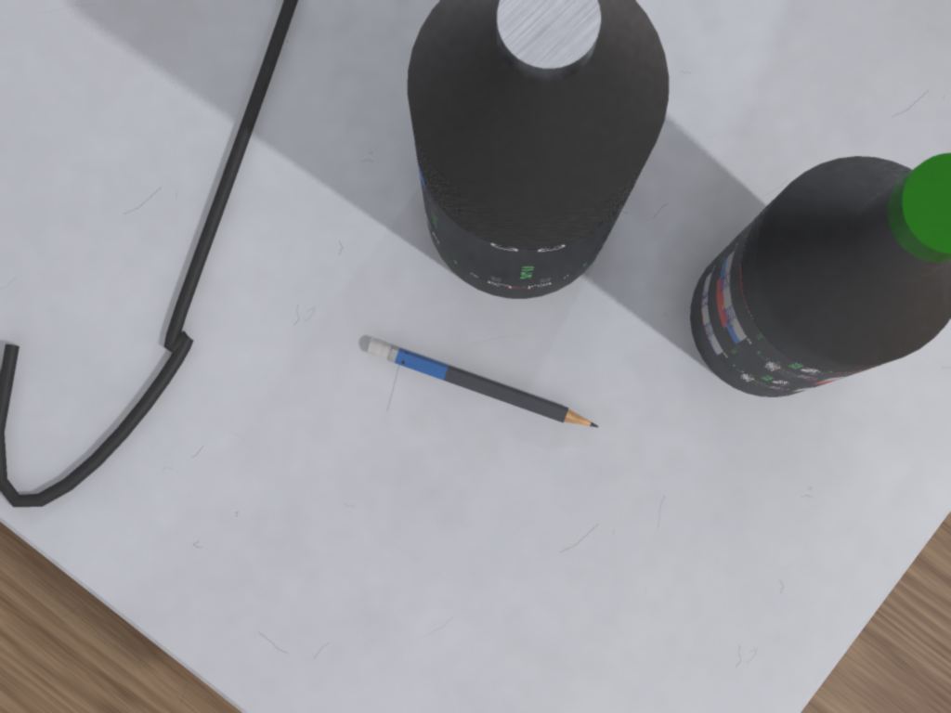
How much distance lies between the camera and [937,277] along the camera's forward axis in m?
0.561

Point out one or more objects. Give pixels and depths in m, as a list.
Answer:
- pencil [475, 382]: 0.781 m

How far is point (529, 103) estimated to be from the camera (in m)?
0.514

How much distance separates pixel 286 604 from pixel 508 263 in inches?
8.23

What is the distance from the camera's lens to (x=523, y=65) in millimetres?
488

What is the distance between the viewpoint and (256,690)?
77.5 centimetres

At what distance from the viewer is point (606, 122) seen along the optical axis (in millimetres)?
533

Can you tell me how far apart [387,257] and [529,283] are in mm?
88

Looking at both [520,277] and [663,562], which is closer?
[520,277]

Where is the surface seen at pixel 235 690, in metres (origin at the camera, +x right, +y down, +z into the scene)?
(-0.111, 0.154, 0.775)

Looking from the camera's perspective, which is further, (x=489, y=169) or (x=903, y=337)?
(x=903, y=337)

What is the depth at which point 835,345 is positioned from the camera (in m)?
0.594

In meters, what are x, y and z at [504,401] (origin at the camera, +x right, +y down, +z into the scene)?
(0.014, 0.021, 0.783)

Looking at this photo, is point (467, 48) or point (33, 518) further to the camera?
point (33, 518)

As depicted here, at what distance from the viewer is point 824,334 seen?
591 millimetres

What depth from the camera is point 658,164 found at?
0.797m

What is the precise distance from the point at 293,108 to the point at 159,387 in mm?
147

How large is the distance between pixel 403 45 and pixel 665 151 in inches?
5.30
